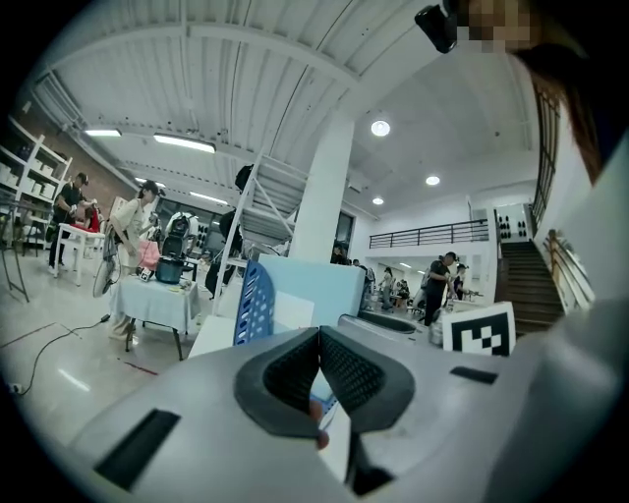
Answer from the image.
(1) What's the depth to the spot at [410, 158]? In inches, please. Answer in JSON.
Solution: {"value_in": 182.6}
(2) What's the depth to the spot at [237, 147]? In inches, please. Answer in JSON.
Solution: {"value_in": 85.2}
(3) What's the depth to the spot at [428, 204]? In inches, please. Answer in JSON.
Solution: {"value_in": 228.2}
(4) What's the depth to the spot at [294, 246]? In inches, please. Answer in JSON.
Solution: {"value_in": 41.8}
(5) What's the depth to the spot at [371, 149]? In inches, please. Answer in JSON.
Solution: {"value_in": 192.1}
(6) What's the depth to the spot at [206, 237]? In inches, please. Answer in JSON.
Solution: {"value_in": 193.8}
